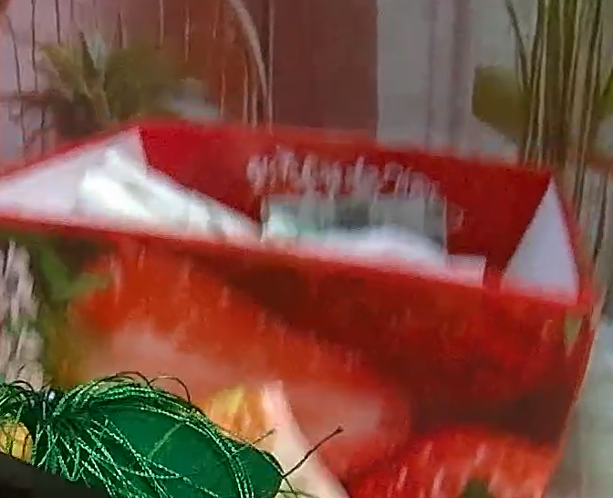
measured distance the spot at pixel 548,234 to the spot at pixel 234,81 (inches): 17
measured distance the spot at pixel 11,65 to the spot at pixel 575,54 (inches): 26
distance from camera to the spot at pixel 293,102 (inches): 27
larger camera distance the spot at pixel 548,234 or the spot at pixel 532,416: spot at pixel 548,234
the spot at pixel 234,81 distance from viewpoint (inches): 28
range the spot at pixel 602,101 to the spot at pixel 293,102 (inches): 12
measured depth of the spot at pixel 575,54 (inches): 22
